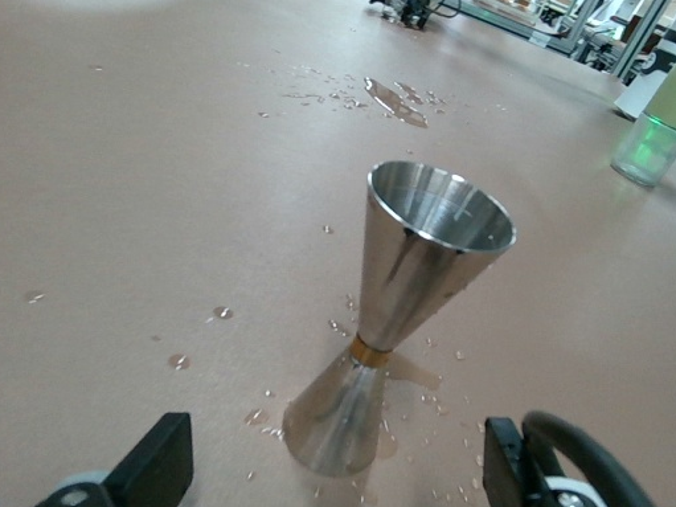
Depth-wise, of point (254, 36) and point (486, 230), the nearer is point (486, 230).
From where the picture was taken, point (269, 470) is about 7.8 inches away.
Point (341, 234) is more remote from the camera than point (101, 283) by 3.9 inches.
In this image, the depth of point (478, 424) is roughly 9.6 inches.
